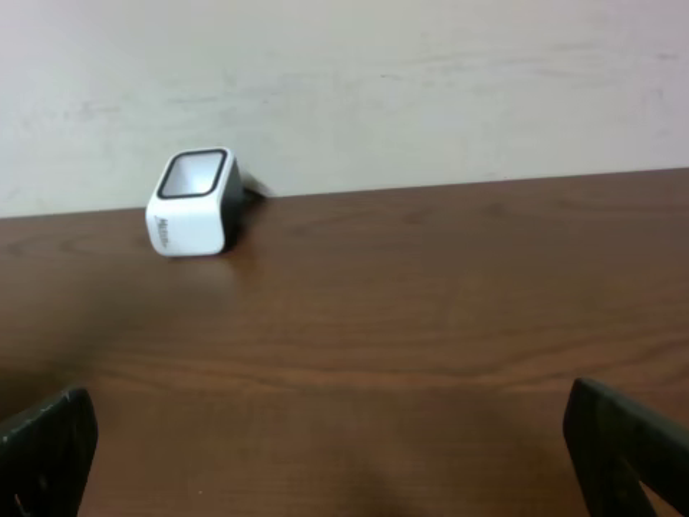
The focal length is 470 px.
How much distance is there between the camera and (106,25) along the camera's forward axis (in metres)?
0.55

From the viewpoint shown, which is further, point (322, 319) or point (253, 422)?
point (322, 319)

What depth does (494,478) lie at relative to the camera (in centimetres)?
25.9

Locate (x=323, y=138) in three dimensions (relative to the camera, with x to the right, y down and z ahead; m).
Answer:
(-0.027, -0.153, 0.592)

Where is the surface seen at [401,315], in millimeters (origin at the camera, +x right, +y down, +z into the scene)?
(47, 47, 390)

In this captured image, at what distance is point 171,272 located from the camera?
0.50m

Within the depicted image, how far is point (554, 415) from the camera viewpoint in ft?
0.95

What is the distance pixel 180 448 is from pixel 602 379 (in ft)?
0.92

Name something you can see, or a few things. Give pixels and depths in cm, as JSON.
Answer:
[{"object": "pale wall", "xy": [444, 72], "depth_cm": 53.9}]

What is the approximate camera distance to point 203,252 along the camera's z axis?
515 millimetres

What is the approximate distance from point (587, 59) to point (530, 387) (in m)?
0.39

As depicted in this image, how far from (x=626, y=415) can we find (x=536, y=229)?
43.5cm

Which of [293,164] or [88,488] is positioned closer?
[88,488]

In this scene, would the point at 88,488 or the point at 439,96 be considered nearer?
the point at 88,488

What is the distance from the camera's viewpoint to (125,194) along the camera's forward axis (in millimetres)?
661

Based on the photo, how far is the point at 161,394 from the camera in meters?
0.34

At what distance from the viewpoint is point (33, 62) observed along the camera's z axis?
576 mm
